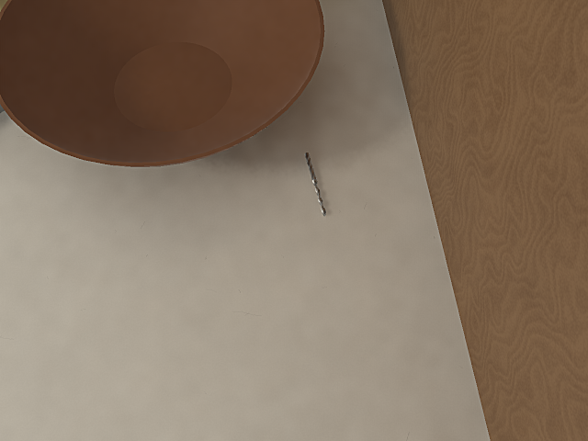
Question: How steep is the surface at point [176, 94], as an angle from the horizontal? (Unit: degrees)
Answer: 0

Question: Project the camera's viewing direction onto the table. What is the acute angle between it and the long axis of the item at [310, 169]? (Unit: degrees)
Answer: 13

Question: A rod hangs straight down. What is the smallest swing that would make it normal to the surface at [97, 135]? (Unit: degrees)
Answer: 37

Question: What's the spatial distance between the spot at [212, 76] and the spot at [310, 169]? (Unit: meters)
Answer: 0.114

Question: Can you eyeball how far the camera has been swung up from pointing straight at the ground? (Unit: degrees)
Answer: 29

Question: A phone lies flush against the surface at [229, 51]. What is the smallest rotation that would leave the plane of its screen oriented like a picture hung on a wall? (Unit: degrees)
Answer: 57

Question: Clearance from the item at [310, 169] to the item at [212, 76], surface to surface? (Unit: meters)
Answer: 0.042

